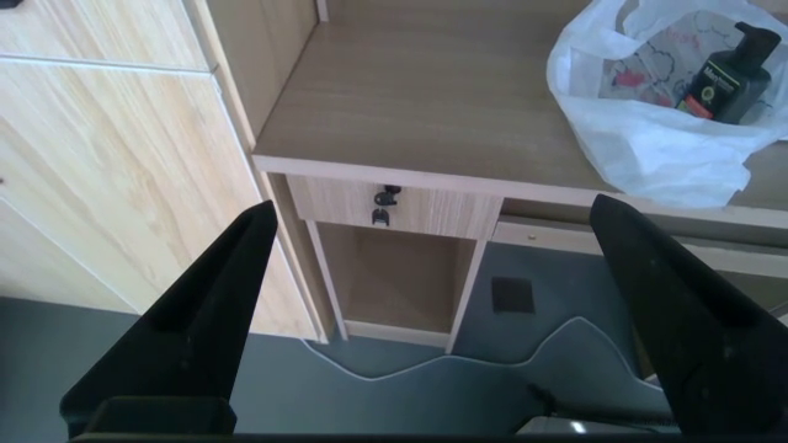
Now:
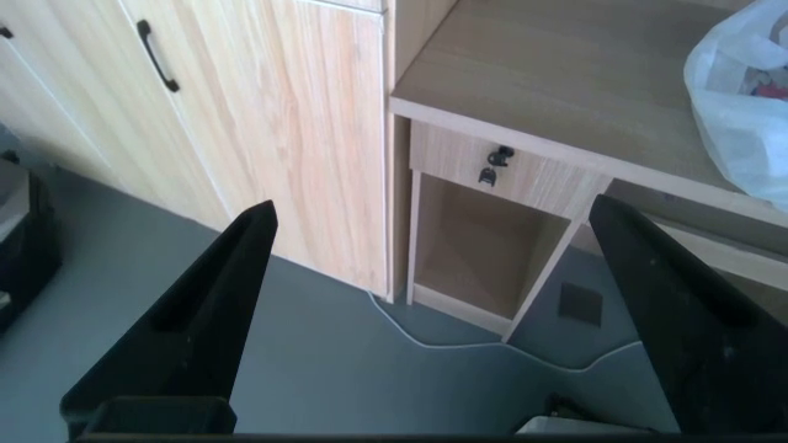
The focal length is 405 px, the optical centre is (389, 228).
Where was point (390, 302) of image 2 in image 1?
[325, 342]
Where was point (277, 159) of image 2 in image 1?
[152, 234]
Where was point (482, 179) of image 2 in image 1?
[375, 219]
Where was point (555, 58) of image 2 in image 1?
[424, 76]
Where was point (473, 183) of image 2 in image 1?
[369, 224]
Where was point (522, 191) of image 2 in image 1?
[420, 222]
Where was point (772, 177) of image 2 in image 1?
[644, 176]
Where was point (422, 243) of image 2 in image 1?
[341, 279]
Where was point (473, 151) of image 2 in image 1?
[359, 195]
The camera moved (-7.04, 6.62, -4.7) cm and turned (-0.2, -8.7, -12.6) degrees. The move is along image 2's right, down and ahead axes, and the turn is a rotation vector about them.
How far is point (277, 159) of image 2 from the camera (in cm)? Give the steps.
Match in image 1: (152, 234)
Lens distortion: small
Without the rotation = (152, 234) rotated by (0.2, 8.7, 12.6) degrees = (232, 190)
Disparity in x = 232 - 277 = -45 px
Pixels from centre = 232 - 389 = -157 px
Depth = (focal length * move right - pixels from centre * move ahead) / disparity = (405 * (-7.04) - (-157) * (-4.7)) / (-45) = (-2851.2 - 737.9) / (-45) = -3589.1 / (-45) = 79.8 cm
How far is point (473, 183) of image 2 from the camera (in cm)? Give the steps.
Match in image 1: (369, 224)
Lens distortion: small
Without the rotation = (369, 224) rotated by (0.2, 8.7, 12.6) degrees = (432, 225)
Disparity in y = 225 - 183 = 42 px
Pixels from centre = 225 - 228 = -3 px
Depth = (focal length * move down - pixels from centre * move ahead) / disparity = (405 * 6.62 - (-3) * (-4.7)) / 42 = (2681.1 - 14.1) / 42 = 2667 / 42 = 63.5 cm
